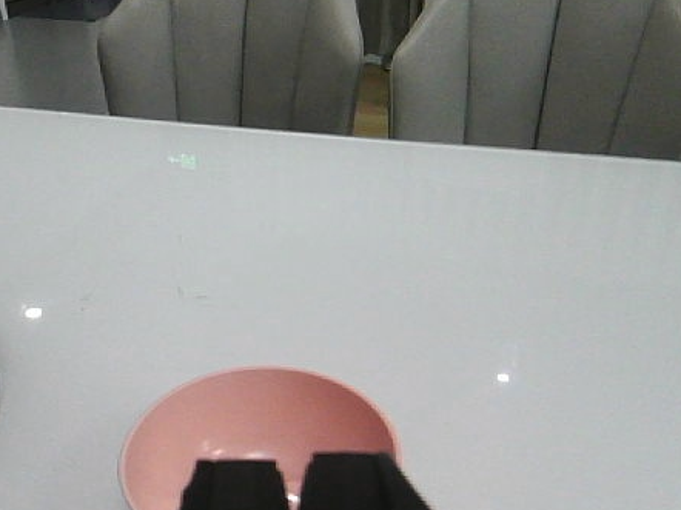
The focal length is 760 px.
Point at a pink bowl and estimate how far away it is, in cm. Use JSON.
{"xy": [278, 415], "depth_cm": 42.2}
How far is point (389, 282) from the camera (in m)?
0.617
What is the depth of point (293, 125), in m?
1.359
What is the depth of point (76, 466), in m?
0.442
